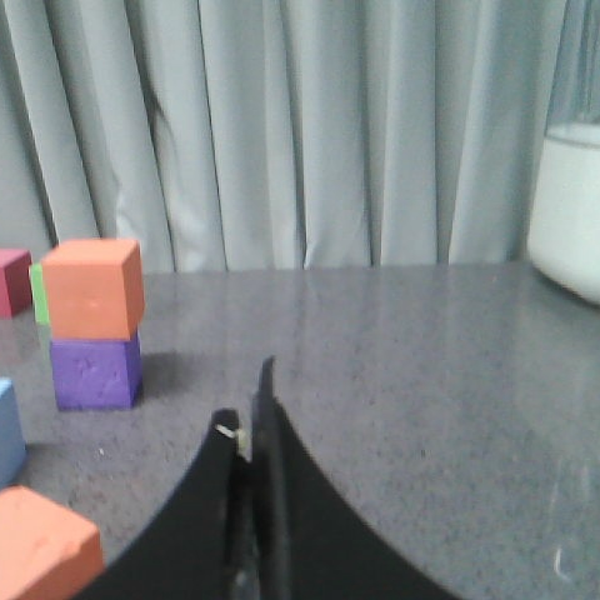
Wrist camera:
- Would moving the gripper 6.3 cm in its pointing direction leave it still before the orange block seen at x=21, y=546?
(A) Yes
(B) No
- (A) Yes
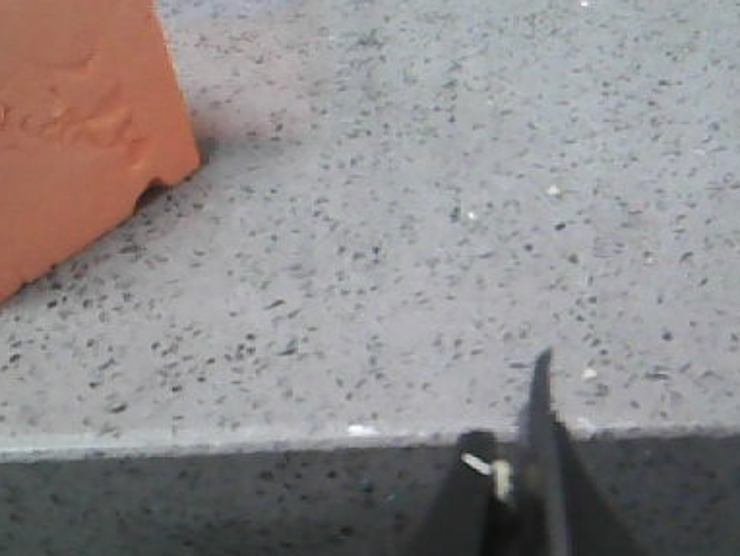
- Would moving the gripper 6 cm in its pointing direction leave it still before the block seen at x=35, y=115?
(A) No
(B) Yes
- (B) Yes
